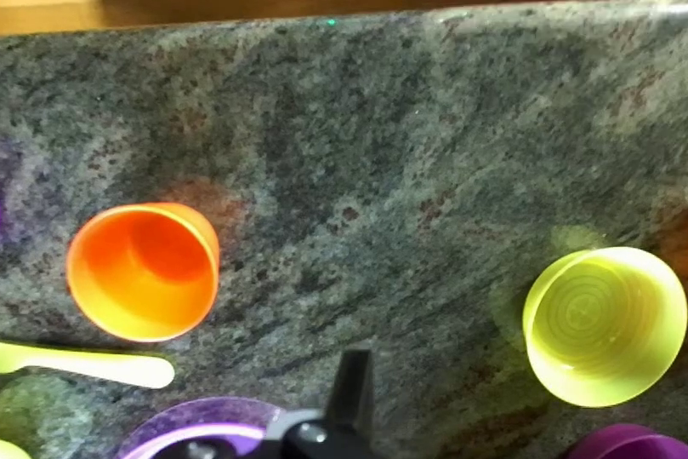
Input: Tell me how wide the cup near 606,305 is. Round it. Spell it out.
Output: twelve centimetres
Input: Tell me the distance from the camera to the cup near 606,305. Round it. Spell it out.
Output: forty-nine centimetres
